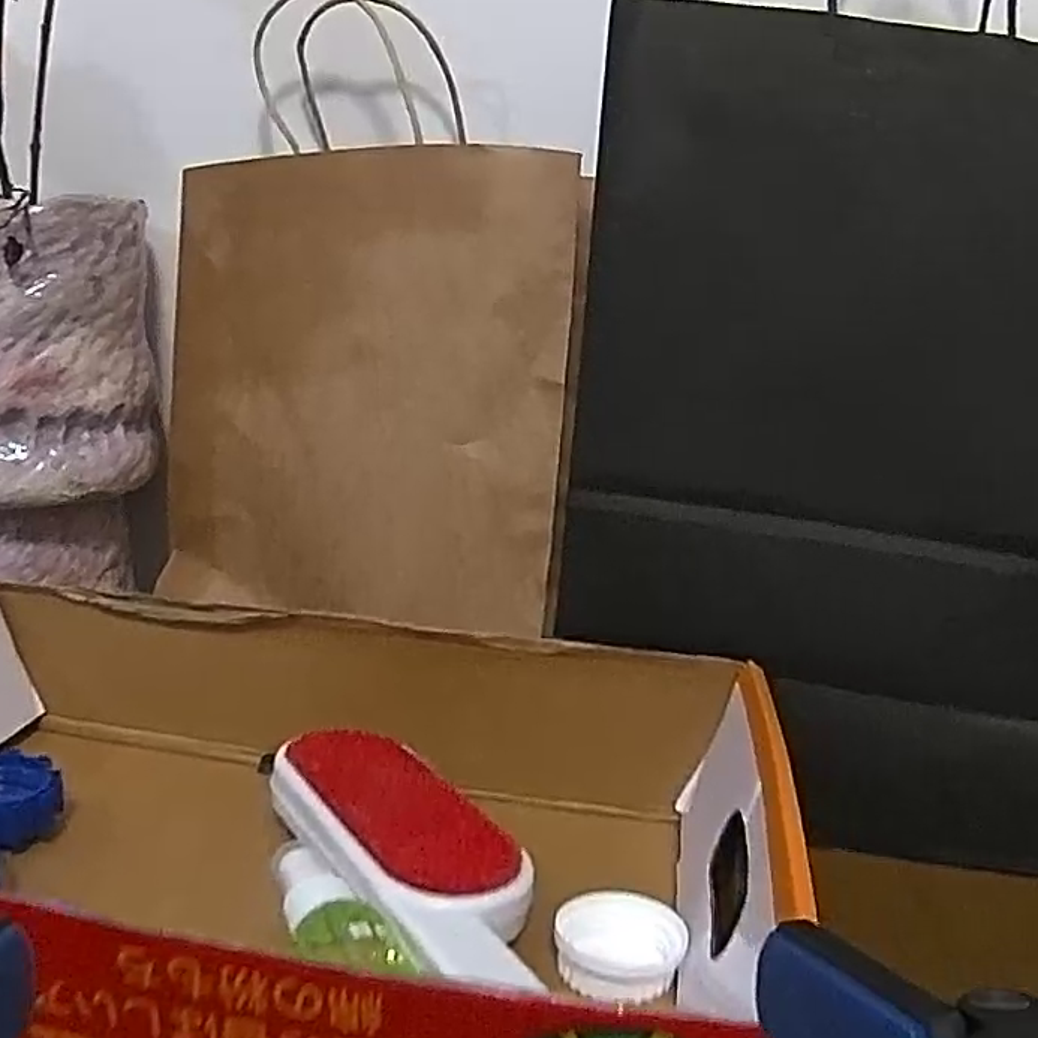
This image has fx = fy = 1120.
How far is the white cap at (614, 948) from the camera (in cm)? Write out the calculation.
Actual size ≈ 4.0 cm
Edges: (554, 948), (688, 948)
Size in the image = 688 - 554 = 134 px
Distance from the camera = focal length · actual size / size in the image = 1120 · 4.0 / 134 = 33.4 cm
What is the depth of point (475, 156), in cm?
44.2
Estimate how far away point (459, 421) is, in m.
0.465
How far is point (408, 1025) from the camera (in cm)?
21.8
